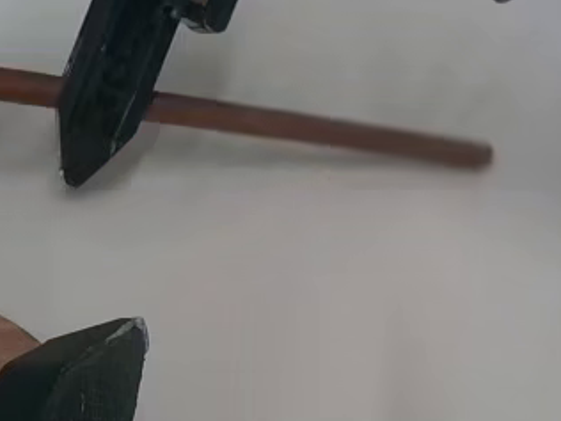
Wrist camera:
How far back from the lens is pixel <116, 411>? Approx. 8.8 cm.
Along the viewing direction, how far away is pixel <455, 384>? Approx. 21.8 cm.
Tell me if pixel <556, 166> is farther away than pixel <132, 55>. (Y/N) Y.
